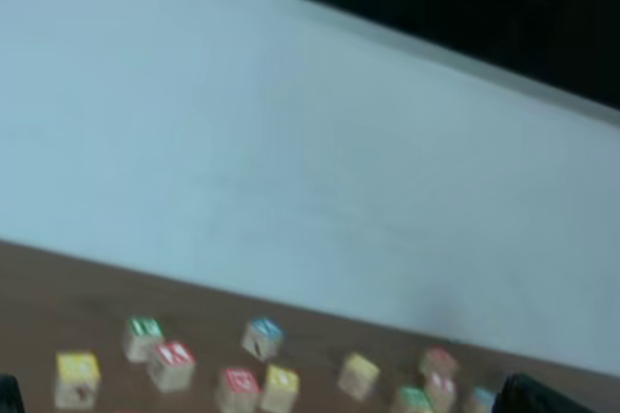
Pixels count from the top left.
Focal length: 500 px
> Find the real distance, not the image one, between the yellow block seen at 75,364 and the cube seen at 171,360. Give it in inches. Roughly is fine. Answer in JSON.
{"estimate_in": 3}
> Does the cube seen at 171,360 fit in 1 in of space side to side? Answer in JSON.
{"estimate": false}
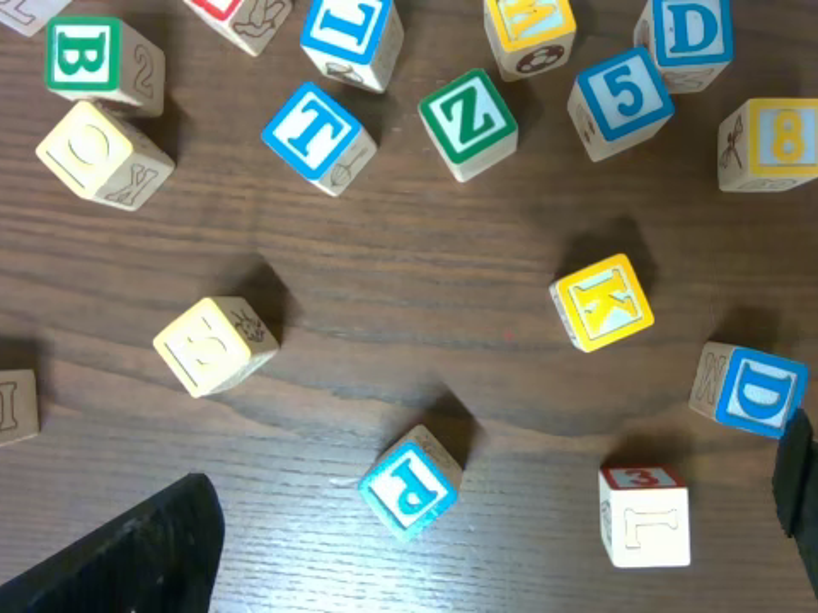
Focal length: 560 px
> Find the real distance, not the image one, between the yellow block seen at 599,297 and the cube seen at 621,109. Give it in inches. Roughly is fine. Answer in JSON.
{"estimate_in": 3}
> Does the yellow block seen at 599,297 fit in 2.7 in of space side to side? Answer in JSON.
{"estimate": true}
